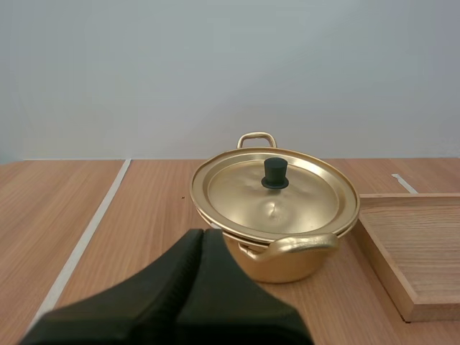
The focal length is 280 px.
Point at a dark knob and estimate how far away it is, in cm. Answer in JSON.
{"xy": [275, 180], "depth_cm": 27.6}
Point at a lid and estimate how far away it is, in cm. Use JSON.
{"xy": [266, 194], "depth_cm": 27.1}
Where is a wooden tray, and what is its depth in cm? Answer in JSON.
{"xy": [406, 233], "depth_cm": 32.3}
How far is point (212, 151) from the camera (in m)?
0.488
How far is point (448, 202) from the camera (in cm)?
36.9
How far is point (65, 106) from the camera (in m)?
0.435
